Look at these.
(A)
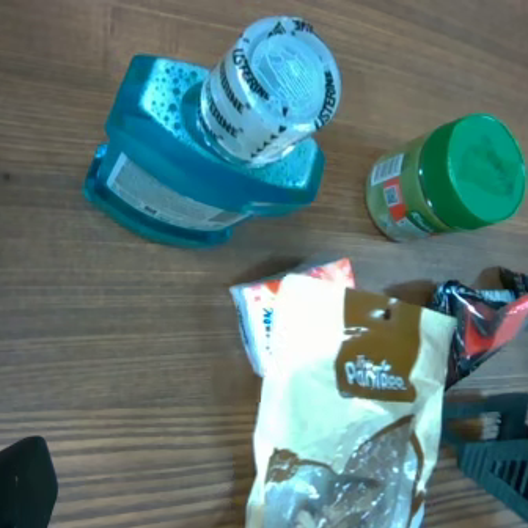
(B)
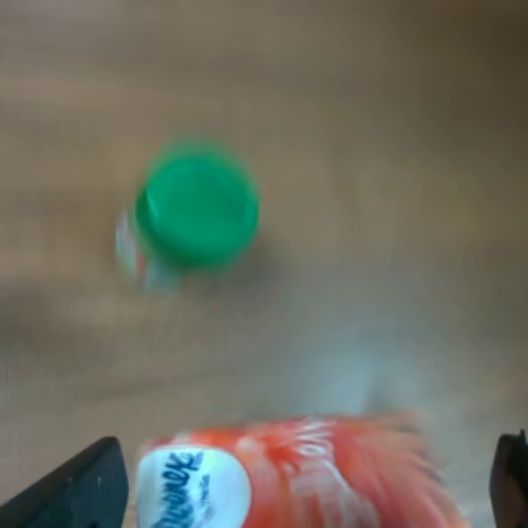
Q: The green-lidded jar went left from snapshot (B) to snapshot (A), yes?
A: no
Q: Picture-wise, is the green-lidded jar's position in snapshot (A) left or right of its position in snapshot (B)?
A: right
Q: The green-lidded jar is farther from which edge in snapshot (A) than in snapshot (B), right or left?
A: left
